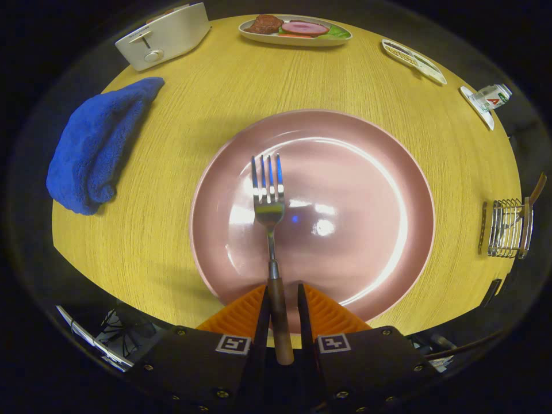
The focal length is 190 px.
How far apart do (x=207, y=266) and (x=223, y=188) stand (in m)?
0.069

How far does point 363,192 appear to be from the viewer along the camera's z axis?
0.150 meters

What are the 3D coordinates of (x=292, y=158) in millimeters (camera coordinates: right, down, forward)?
(13, -46, 150)

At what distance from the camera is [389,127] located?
6.67 inches

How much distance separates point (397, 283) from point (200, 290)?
0.592ft

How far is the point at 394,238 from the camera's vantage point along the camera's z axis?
14.6 centimetres

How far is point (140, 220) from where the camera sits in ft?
0.494

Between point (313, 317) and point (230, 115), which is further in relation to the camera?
point (230, 115)

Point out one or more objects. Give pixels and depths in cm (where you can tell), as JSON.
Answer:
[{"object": "wire cutlery holder", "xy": [506, 230]}, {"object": "wooden handle", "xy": [536, 190]}, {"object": "small tube", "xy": [492, 98]}, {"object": "round yellow wooden table", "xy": [184, 143], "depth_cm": 16.0}, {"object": "long narrow dish", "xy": [414, 60]}, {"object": "crumpled blue towel", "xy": [92, 149]}]

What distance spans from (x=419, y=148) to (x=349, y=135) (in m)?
0.110

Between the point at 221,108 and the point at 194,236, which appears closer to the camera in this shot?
the point at 194,236

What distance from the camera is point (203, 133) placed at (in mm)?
161

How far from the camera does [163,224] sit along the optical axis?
151 millimetres

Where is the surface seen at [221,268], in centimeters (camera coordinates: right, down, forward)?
(-4.4, 5.5, 13.7)

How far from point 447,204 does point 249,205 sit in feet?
0.761

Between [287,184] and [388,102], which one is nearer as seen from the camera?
[287,184]

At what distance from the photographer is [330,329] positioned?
7.4 cm

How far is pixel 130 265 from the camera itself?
14.5 cm
